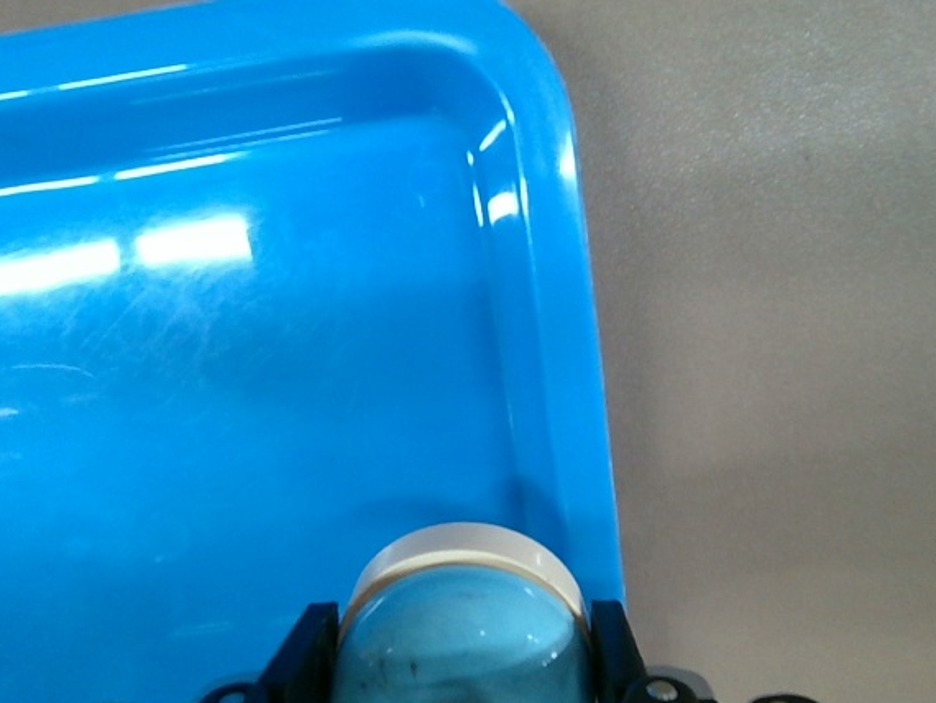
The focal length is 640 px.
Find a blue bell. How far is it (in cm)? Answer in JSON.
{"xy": [463, 682], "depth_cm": 12.5}
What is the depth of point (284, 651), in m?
0.131
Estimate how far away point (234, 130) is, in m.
0.168
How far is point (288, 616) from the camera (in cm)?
20.4
